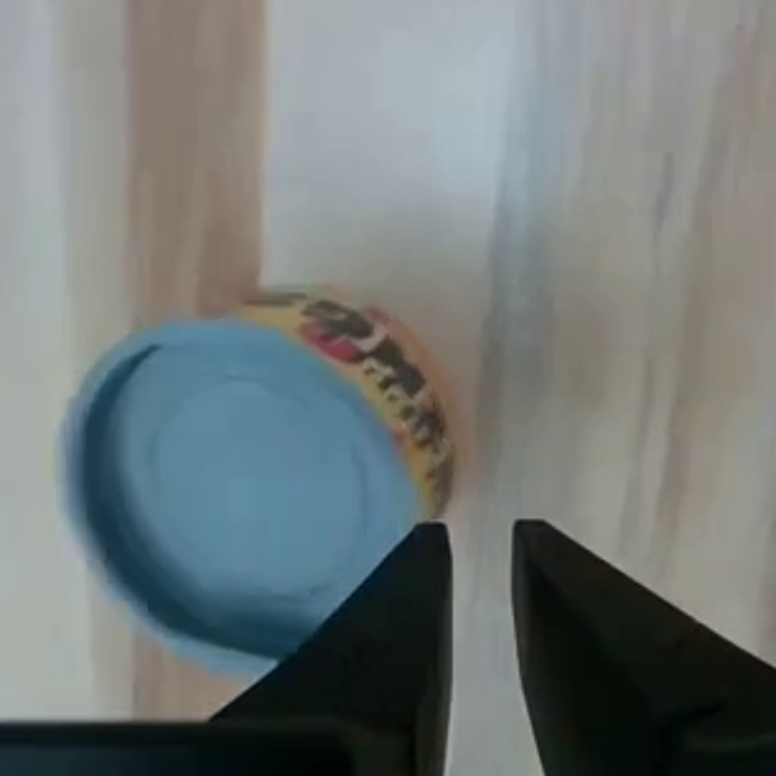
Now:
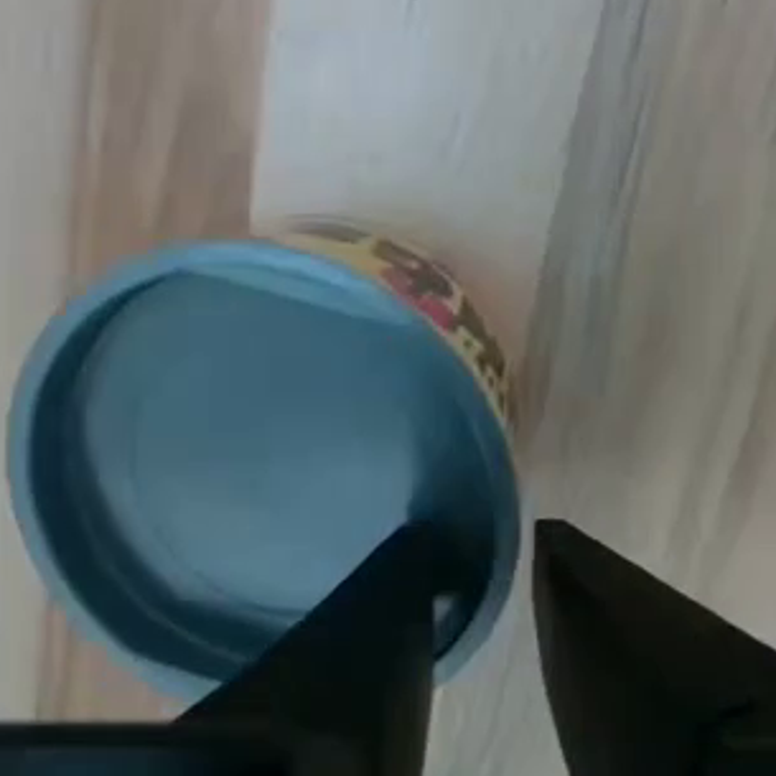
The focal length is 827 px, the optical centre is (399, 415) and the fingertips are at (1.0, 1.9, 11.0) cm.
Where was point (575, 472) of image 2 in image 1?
[530, 493]
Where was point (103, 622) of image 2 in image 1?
[145, 607]
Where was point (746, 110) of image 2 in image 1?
[630, 193]
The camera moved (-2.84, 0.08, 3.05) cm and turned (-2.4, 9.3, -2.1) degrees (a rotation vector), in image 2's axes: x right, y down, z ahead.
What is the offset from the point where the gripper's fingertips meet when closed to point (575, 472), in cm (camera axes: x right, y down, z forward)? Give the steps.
Match in image 1: (530, 493)
Lens distortion: small
Without the rotation = (530, 493) rotated by (2.4, -9.3, 2.1) degrees = (392, 460)
Disparity in x = 392 - 575 = -183 px
Pixels from centre = 392 - 399 = -7 px
Depth = (focal length × move right - pixels from centre × move ahead) / disparity = (827 × (-2.84) - (-7) × 3.05) / (-183) = (-2348.68 - (-21.35)) / (-183) = -2327.33 / (-183) = 12.7 cm
Right of the camera = (x - centre x) × depth / focal length = (575 - 399) × 12.7 / 827 = 2.7 cm
Down from the camera = (y - centre y) × depth / focal length = (472 - 415) × 12.7 / 827 = 0.9 cm
Offset = (right, down, depth) - fingertips = (2.7, 0.9, 12.7) - (1.0, 1.9, 11.0) = (1.7, -1.0, 1.7) cm
Between the fingers? no
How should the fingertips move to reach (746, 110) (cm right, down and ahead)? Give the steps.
Match in image 1: (630, 193)
Lens distortion: small
Without the rotation = (630, 193) rotated by (2.4, -9.3, 2.1) degrees = (501, 169)
Disparity in x = 501 - 746 = -245 px
Pixels from centre = 501 - 399 = 102 px
Depth = (focal length × move right - pixels from centre × move ahead) / disparity = (827 × (-2.84) - 102 × 3.05) / (-245) = (-2348.68 - 311.1) / (-245) = -2659.78 / (-245) = 10.9 cm
Right of the camera = (x - centre x) × depth / focal length = (746 - 399) × 10.9 / 827 = 4.6 cm
Down from the camera = (y - centre y) × depth / focal length = (110 - 415) × 10.9 / 827 = -4.0 cm
Offset = (right, down, depth) - fingertips = (4.6, -4.0, 10.9) - (1.0, 1.9, 11.0) = (3.6, -5.9, -0.1) cm
Between the fingers? no
